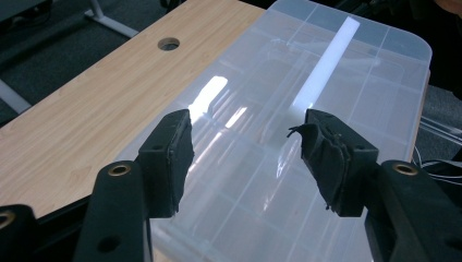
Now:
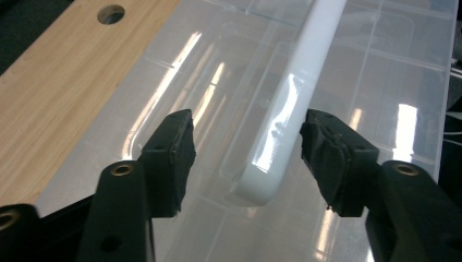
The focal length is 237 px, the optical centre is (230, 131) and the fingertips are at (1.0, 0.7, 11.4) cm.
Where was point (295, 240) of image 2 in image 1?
[296, 238]
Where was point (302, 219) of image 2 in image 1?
[303, 221]
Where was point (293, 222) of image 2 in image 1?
[295, 221]
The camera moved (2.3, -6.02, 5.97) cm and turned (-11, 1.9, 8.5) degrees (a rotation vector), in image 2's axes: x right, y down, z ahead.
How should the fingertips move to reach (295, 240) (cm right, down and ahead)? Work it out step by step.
Match in image 1: (296, 238)
Lens distortion: small
With the camera's turn undone = (296, 238) rotated by (11, -1.9, -8.5) degrees = (295, 177)
Disparity in y = 177 - 240 = -63 px
Pixels from centre = 177 - 131 = 46 px
Depth = (focal length · move down - pixels from centre · move ahead) / disparity = (237 · (-6.02) - 46 · 5.97) / (-63) = (-1426.74 - 274.62) / (-63) = -1701.36 / (-63) = 27.0 cm
Right of the camera = (x - centre x) · depth / focal length = (295 - 230) · 27.0 / 237 = 7.4 cm
Down from the camera = (y - centre y) · depth / focal length = (240 - 131) · 27.0 / 237 = 12.4 cm
From the fingertips = (right, down, depth) - fingertips = (7.4, 12.4, 27.0) - (1.0, 0.7, 11.4) = (6.4, 11.7, 15.6) cm
Between the fingers? no
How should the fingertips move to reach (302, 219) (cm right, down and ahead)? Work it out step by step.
Match in image 1: (303, 221)
Lens distortion: small
With the camera's turn undone = (303, 221) rotated by (11, -1.9, -8.5) degrees = (300, 161)
Disparity in y = 161 - 219 = -58 px
Pixels from centre = 161 - 131 = 30 px
Depth = (focal length · move down - pixels from centre · move ahead) / disparity = (237 · (-6.02) - 30 · 5.97) / (-58) = (-1426.74 - 179.1) / (-58) = -1605.84 / (-58) = 27.7 cm
Right of the camera = (x - centre x) · depth / focal length = (302 - 230) · 27.7 / 237 = 8.4 cm
Down from the camera = (y - centre y) · depth / focal length = (219 - 131) · 27.7 / 237 = 10.3 cm
From the fingertips = (right, down, depth) - fingertips = (8.4, 10.3, 27.7) - (1.0, 0.7, 11.4) = (7.4, 9.6, 16.3) cm
Between the fingers? no
